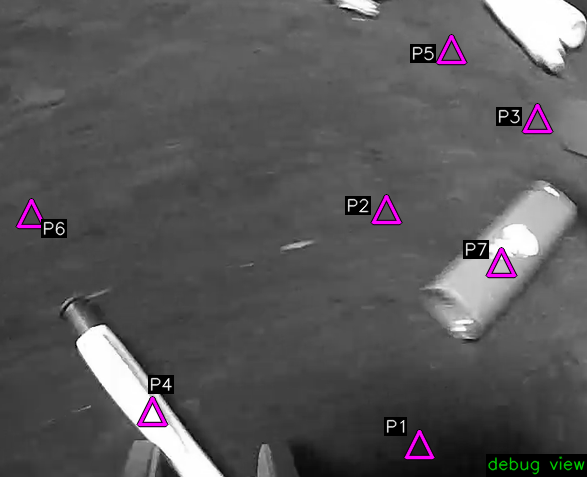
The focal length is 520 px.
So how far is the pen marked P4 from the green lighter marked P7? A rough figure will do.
About 4 inches.
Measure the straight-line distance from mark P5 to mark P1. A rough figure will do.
About 8 inches.
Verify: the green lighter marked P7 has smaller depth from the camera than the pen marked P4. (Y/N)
N.
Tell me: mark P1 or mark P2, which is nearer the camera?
Mark P1.
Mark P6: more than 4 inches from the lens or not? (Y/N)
Y.
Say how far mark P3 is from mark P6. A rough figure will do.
About 9 inches.
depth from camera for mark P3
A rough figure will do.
About 9 inches.
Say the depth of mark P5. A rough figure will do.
About 10 inches.
